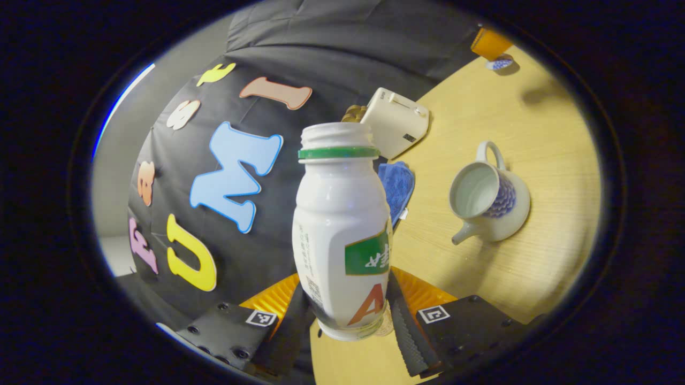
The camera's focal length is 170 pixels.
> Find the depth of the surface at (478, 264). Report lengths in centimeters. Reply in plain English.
The surface at (478, 264) is at a depth of 13.1 cm.
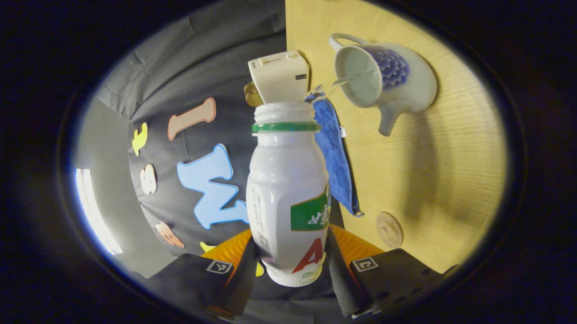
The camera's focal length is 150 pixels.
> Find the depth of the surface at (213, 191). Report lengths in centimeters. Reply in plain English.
The surface at (213, 191) is at a depth of 56.8 cm.
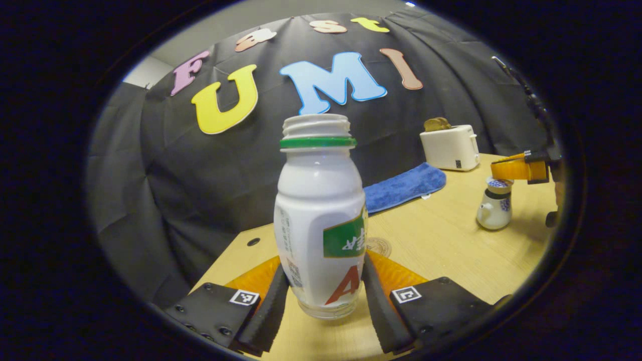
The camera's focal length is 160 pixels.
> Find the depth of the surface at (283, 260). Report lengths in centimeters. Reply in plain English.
The surface at (283, 260) is at a depth of 9.5 cm.
